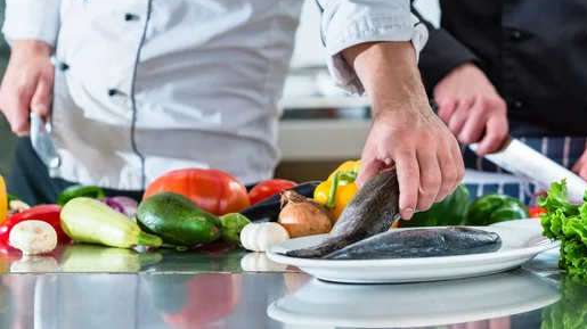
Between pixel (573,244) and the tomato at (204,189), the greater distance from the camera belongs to the tomato at (204,189).
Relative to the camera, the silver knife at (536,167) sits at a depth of 2.12 m.
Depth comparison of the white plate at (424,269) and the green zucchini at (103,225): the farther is the green zucchini.
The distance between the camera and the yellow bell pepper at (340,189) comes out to 1.84 m.
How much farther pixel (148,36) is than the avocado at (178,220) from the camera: 0.61 m.
